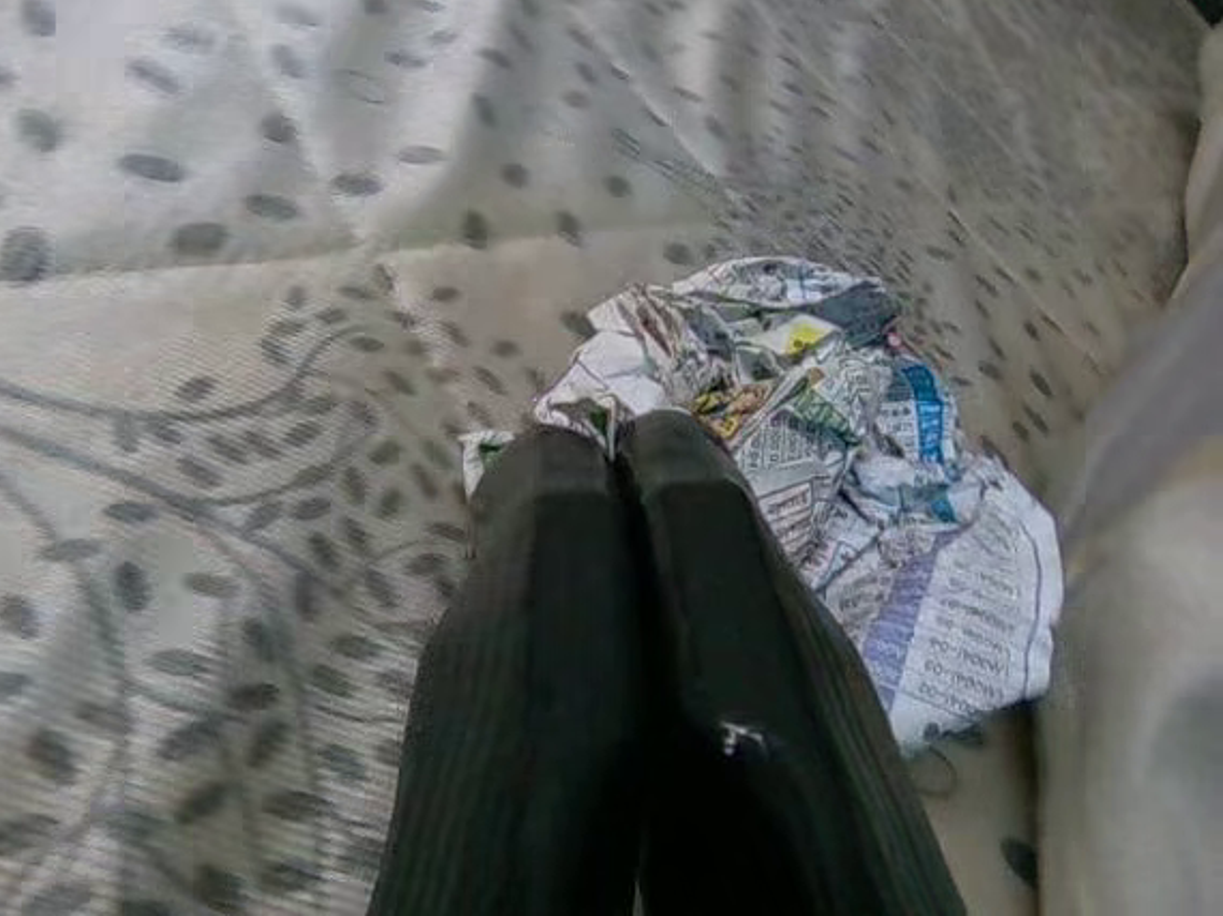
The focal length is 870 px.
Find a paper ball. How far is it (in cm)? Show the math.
Location: (820, 449)
Edge pixels: (638, 288), (1049, 656)
Size in pixels = sqrt((1049 - 638)^2 + (656 - 288)^2) = 552 px
Real size ≈ 8.1 cm
Distance = focal length * real size / size in pixels = 870 * 8.1 / 552 = 12.8 cm
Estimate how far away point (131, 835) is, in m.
0.076
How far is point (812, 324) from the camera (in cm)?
14.7
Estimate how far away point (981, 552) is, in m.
0.129
